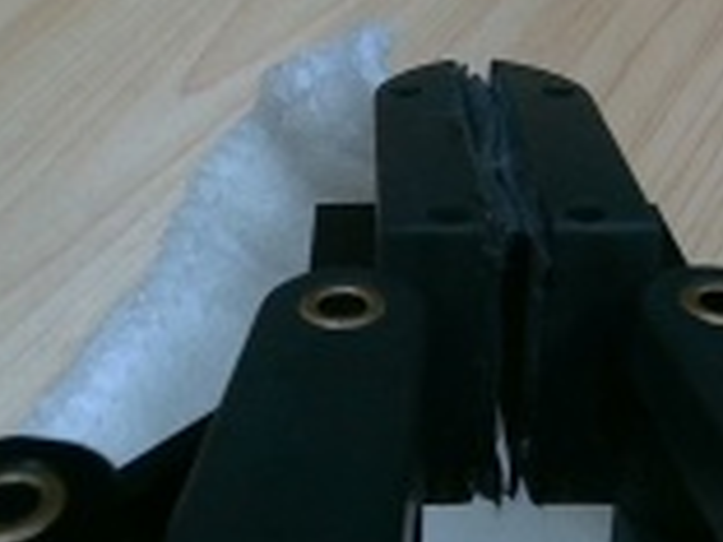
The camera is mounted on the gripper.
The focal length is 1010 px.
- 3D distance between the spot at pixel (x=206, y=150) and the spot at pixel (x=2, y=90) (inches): 1.7
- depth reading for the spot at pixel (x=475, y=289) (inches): 3.4
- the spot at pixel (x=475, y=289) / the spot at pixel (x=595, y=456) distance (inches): 0.7
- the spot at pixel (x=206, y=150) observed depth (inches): 7.7
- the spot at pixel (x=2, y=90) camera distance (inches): 7.9
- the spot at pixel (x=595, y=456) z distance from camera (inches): 3.6
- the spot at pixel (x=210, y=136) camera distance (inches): 7.7
